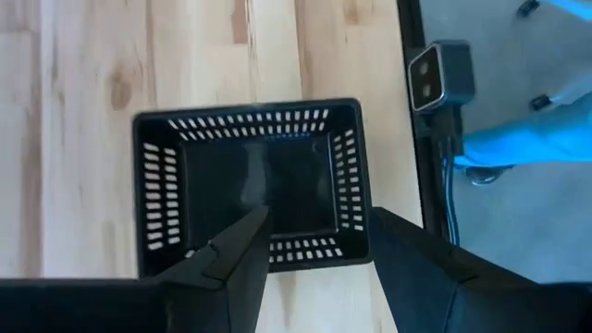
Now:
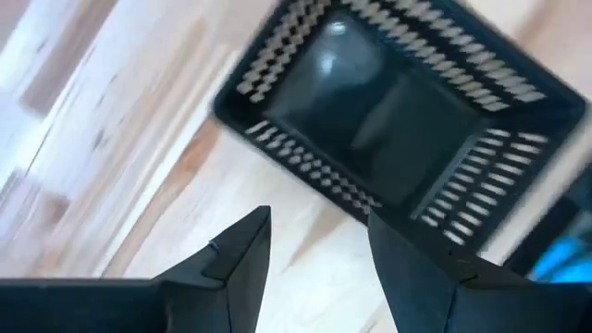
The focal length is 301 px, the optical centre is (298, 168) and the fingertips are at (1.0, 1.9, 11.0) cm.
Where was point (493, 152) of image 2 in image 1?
[341, 154]
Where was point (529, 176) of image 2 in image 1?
[358, 159]
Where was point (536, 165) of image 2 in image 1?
[358, 149]
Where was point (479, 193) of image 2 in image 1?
[353, 196]
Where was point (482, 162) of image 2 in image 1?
[342, 165]
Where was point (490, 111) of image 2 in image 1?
[322, 130]
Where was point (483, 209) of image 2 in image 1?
[358, 207]
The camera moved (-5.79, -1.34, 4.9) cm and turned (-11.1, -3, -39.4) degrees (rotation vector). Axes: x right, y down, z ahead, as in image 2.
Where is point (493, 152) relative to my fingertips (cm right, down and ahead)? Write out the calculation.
In image 1: (341, 154)
Lens distortion: small
Without the rotation = (341, 154) rotated by (11.1, 3, 39.4) degrees = (376, 136)
Parallax in x = 376 - 493 = -117 px
Pixels from centre = 376 - 298 = 78 px
Depth = (focal length * move right - pixels from centre * move ahead) / parallax = (301 * (-5.79) - 78 * 4.9) / (-117) = (-1742.79 - 382.2) / (-117) = -2124.99 / (-117) = 18.2 cm
Right of the camera: about 12.0 cm
Down from the camera: about -1.0 cm
Offset = (right, down, depth) - fingertips = (12.0, -1.0, 18.2) - (1.0, 1.9, 11.0) = (11.0, -2.9, 7.2) cm
Between the fingers? no
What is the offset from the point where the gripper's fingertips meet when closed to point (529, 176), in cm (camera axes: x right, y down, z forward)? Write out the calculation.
In image 1: (358, 159)
Lens distortion: small
Without the rotation = (358, 159) rotated by (11.1, 3, 39.4) degrees = (386, 151)
Parallax in x = 386 - 529 = -143 px
Pixels from centre = 386 - 298 = 88 px
Depth = (focal length * move right - pixels from centre * move ahead) / parallax = (301 * (-5.79) - 88 * 4.9) / (-143) = (-1742.79 - 431.2) / (-143) = -2173.99 / (-143) = 15.2 cm
Right of the camera: about 11.9 cm
Down from the camera: about 0.4 cm
Offset = (right, down, depth) - fingertips = (11.9, 0.4, 15.2) - (1.0, 1.9, 11.0) = (10.9, -1.5, 4.2) cm
Between the fingers? no
